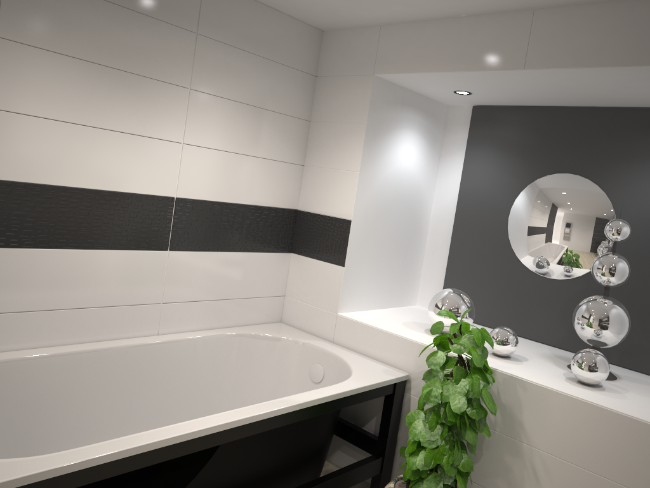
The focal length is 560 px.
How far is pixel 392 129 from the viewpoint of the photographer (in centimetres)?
342

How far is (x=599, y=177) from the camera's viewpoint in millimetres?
3147

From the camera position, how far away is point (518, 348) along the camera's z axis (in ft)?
10.2

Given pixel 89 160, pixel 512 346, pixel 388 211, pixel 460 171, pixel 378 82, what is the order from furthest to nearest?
pixel 460 171
pixel 388 211
pixel 378 82
pixel 512 346
pixel 89 160

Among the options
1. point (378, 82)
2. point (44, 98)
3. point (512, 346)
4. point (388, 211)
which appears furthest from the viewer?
point (388, 211)

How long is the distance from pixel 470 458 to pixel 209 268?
1643 millimetres

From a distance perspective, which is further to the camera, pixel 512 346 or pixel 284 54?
pixel 284 54

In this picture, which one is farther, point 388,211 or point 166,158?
point 388,211

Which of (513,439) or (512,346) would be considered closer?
(513,439)

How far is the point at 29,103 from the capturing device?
233 cm

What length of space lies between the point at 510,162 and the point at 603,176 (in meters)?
0.56

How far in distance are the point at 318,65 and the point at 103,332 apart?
6.53ft

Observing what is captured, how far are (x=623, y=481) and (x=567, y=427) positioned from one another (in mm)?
272

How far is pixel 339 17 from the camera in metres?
3.18

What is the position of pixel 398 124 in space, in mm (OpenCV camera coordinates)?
(451, -618, 3459)

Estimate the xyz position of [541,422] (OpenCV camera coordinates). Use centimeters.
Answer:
(96, 87, 249)

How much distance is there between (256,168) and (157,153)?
65cm

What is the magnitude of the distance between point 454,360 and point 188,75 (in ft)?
6.33

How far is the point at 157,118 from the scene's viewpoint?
109 inches

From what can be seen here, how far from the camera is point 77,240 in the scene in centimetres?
257

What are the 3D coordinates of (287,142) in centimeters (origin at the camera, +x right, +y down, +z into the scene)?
(-23, -51, 342)

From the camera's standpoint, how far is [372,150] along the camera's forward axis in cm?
331

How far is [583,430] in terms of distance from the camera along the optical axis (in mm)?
2369
